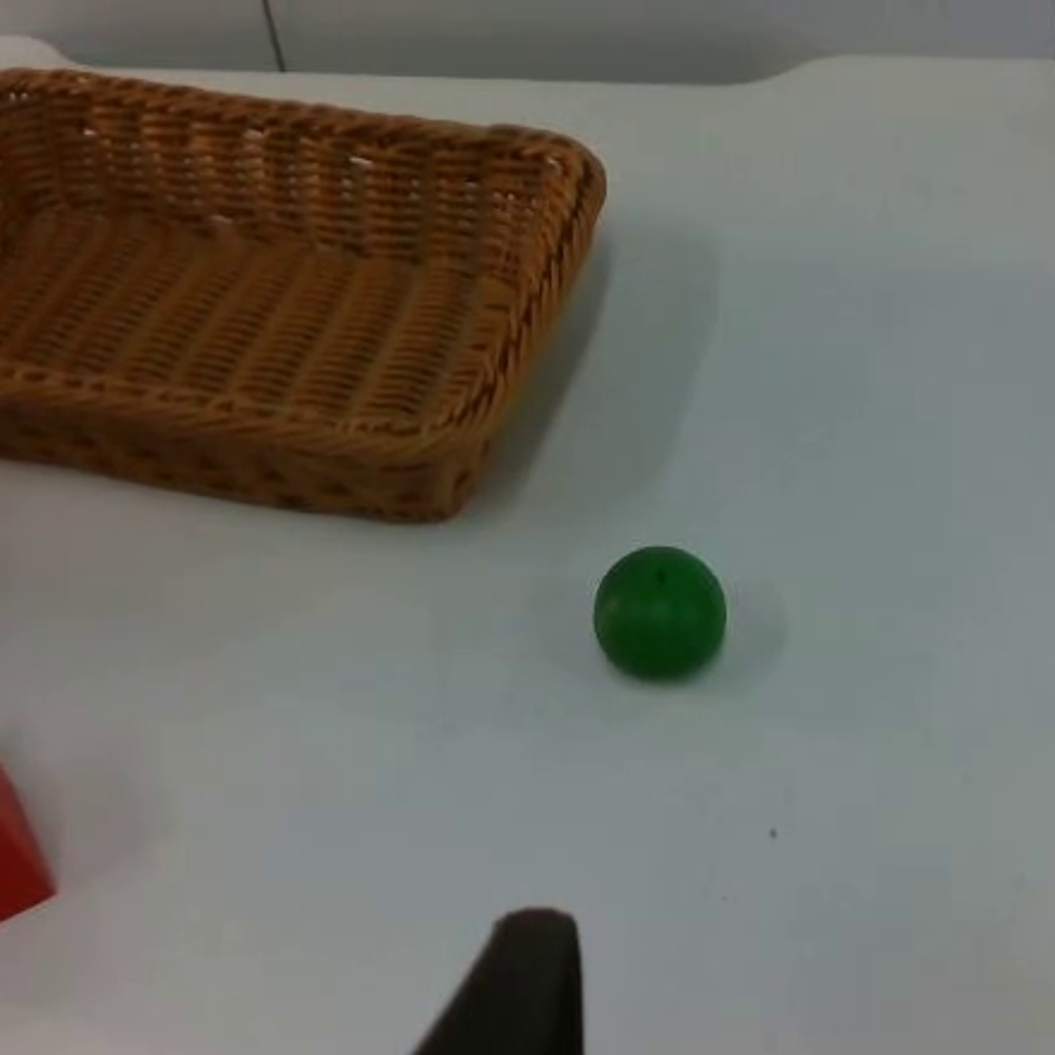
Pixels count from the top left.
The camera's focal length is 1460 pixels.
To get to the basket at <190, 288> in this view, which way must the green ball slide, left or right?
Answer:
left
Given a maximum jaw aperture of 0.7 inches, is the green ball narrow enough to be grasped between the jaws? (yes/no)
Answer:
No
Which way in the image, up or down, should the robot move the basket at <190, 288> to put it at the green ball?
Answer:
down
